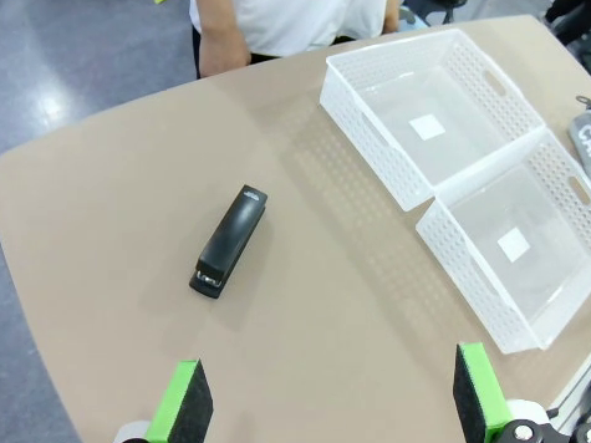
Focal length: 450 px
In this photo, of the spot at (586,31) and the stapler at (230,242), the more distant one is the spot at (586,31).
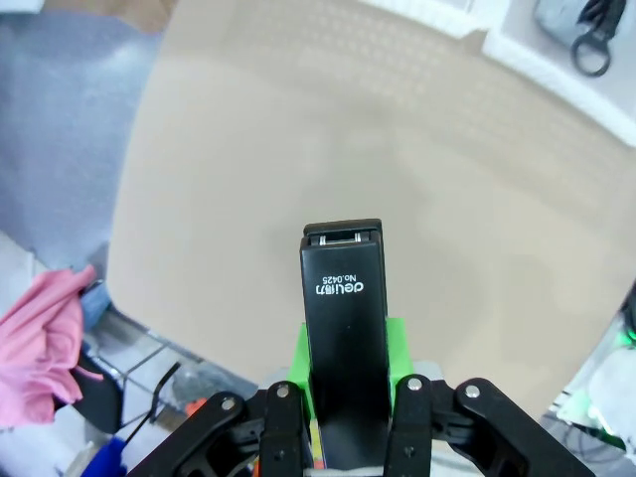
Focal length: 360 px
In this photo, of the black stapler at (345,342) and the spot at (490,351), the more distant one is the spot at (490,351).
